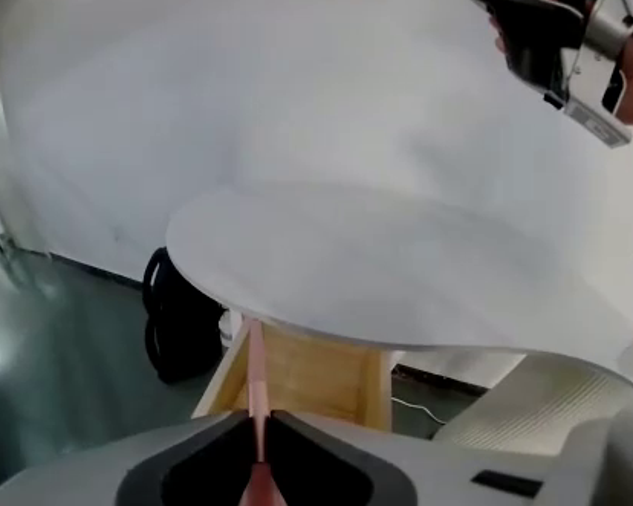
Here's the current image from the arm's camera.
Q1. How far off is the open drawer at x=315, y=381 from whoever took this picture? (Use "N/A" if it's out of view.)
A1. Depth: 366 mm.

Q2. What depth would a depth sensor at the camera report for point x=375, y=182?
A2. 713 mm from the camera.

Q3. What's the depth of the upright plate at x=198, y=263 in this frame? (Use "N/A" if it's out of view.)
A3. N/A

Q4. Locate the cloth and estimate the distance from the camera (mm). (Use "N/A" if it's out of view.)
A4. N/A

Q5. Give the depth of point x=104, y=344 relative to the camera.
A5. That's 786 mm.

